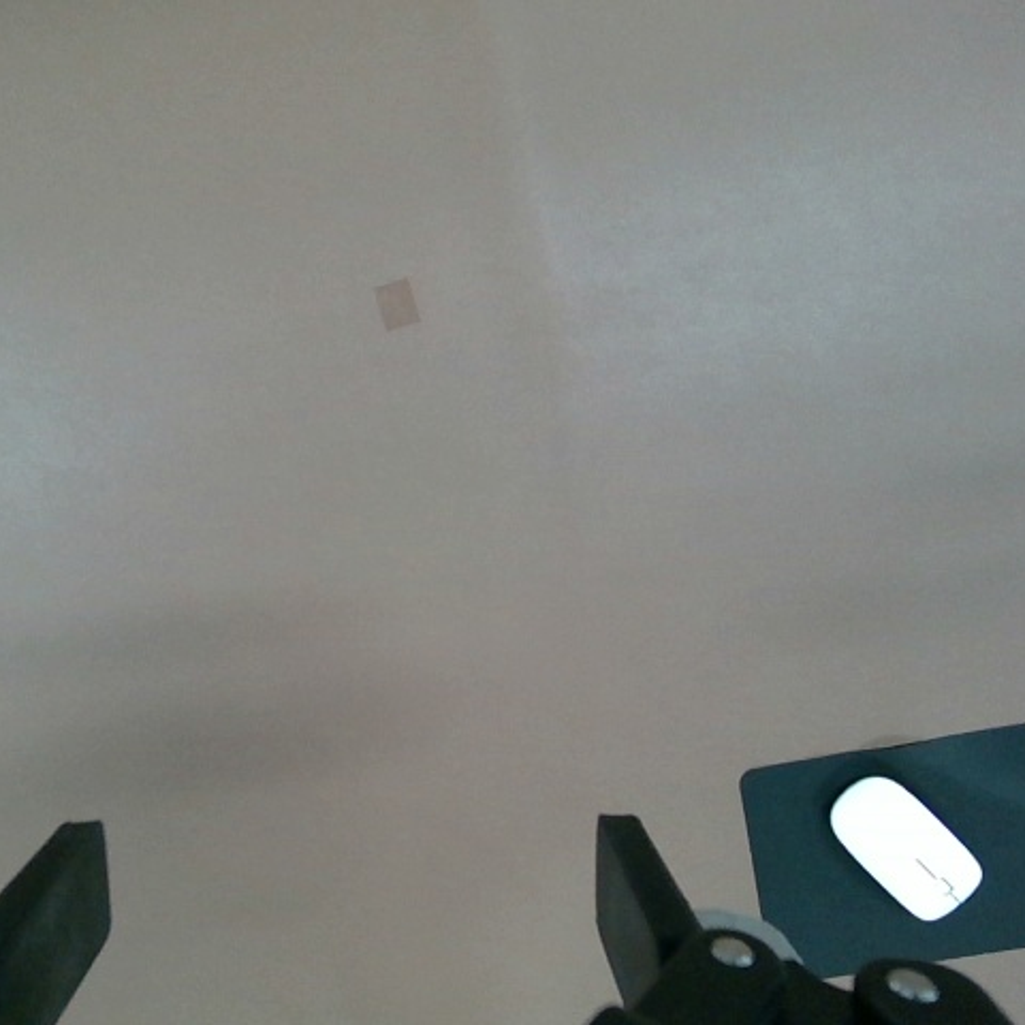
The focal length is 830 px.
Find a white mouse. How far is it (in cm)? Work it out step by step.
Location: (908, 848)
Endpoints: (846, 789), (960, 904)
Size in the image = sqrt((960 - 846)^2 + (904 - 789)^2) = 162 px
Actual size ≈ 11.0 cm
Distance from the camera = focal length * actual size / size in the image = 830 * 11.0 / 162 = 56.4 cm
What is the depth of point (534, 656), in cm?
56.3
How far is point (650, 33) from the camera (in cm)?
51.7
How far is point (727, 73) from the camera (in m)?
0.52
